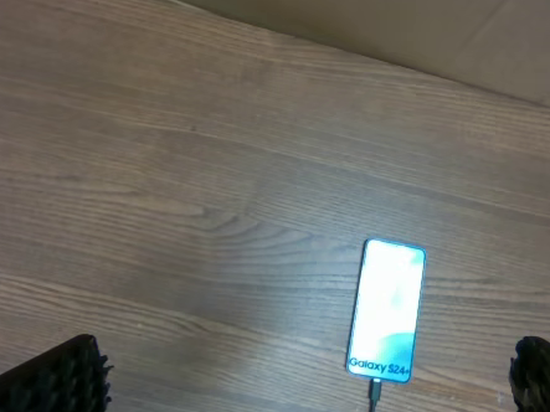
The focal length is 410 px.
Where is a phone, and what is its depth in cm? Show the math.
Pixel: (394, 261)
Opposite edges: (377, 378), (396, 243)
Span in pixels = √((396 - 377)² + (378 - 243)²) = 136 px
True span ≈ 15.8 cm
Distance from the camera = focal length · true span / span in pixels = 410 · 15.8 / 136 = 47.6 cm
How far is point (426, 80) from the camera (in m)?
0.548
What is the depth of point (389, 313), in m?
0.474
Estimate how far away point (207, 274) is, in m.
0.463
